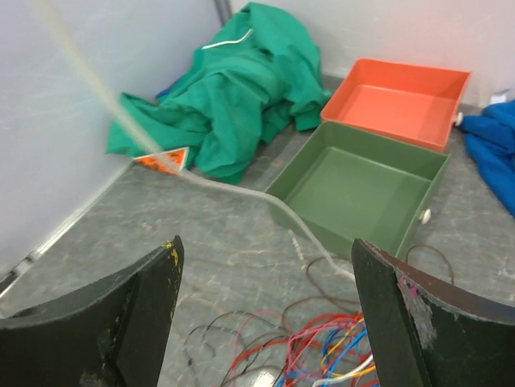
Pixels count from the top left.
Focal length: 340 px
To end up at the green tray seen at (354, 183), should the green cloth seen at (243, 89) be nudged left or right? Right.
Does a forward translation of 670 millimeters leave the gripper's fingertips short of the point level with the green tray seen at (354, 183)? Nope.
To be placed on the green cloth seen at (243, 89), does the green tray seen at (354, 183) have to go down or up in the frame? Up.
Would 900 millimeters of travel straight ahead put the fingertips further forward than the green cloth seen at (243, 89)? Yep.
